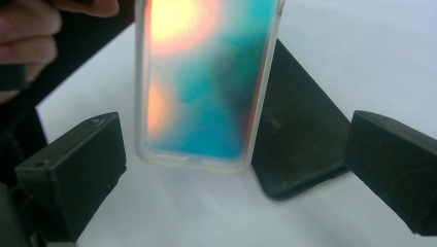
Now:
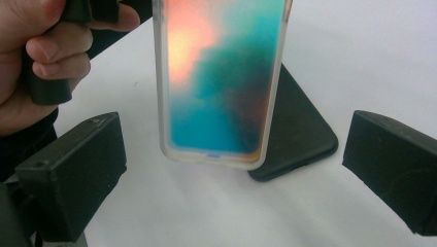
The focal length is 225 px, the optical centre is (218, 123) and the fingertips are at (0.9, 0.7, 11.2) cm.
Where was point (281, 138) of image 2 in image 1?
[300, 147]
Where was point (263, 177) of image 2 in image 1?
[282, 195]
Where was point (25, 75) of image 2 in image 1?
out of view
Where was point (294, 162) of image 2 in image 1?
[317, 175]
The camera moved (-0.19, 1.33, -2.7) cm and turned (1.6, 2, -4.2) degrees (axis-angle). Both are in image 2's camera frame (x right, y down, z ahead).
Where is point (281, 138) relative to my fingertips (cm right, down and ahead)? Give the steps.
In image 1: (300, 147)
Lens distortion: small
Without the rotation = (300, 147) rotated by (-1.6, -2, 4.2) degrees = (289, 159)
Shift in y = 159 - 138 = 21 px
Pixels from centre = 159 - 123 = 36 px
Depth = (focal length * move down - pixels from centre * move ahead) / shift = (225 * 1.33 - 36 * (-2.7)) / 21 = (299.25 - (-97.2)) / 21 = 396.45 / 21 = 18.9 cm
Right of the camera = (x - centre x) * depth / focal length = (281 - 218) * 18.9 / 225 = 5.3 cm
Down from the camera = (y - centre y) * depth / focal length = (138 - 123) * 18.9 / 225 = 1.3 cm
Offset = (right, down, depth) - fingertips = (5.3, 1.3, 18.9) - (0.9, 0.7, 11.2) = (4.4, 0.6, 7.7) cm
Would the fingertips close on that exact spot? no
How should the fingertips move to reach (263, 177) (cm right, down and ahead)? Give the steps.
In image 1: (282, 195)
Lens distortion: small
Without the rotation = (282, 195) rotated by (-1.6, -2, 4.2) degrees = (269, 206)
Shift in y = 206 - 177 = 29 px
Pixels from centre = 206 - 123 = 83 px
Depth = (focal length * move down - pixels from centre * move ahead) / shift = (225 * 1.33 - 83 * (-2.7)) / 29 = (299.25 - (-224.1)) / 29 = 523.35 / 29 = 18.0 cm
Right of the camera = (x - centre x) * depth / focal length = (263 - 218) * 18.0 / 225 = 3.6 cm
Down from the camera = (y - centre y) * depth / focal length = (177 - 123) * 18.0 / 225 = 4.3 cm
Offset = (right, down, depth) - fingertips = (3.6, 4.3, 18.0) - (0.9, 0.7, 11.2) = (2.7, 3.6, 6.8) cm
Would the fingertips close on that exact spot? no
